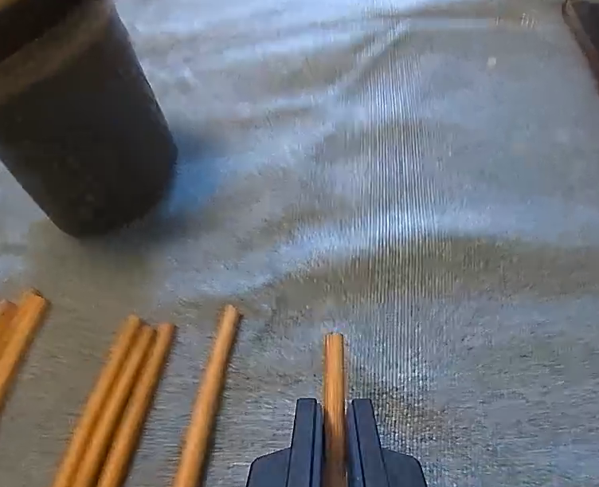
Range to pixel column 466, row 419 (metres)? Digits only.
0.145
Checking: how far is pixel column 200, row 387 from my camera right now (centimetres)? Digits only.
16.7
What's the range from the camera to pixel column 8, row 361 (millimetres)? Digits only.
184
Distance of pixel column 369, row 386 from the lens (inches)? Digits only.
6.2
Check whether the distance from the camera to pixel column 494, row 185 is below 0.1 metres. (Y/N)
N.
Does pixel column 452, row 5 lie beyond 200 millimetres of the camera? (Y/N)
Y.
